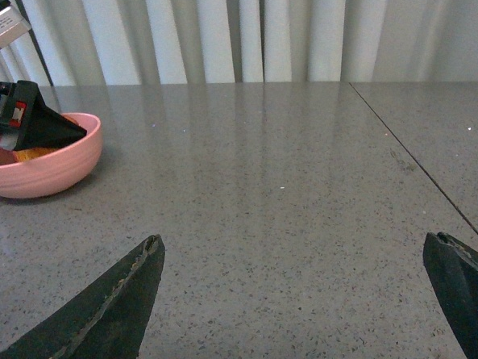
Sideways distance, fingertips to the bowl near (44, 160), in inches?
Left 7.8 inches

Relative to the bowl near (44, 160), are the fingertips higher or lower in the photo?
Lower

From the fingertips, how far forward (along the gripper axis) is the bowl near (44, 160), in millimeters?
172 millimeters

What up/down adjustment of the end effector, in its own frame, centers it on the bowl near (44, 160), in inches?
Down 2.6 inches

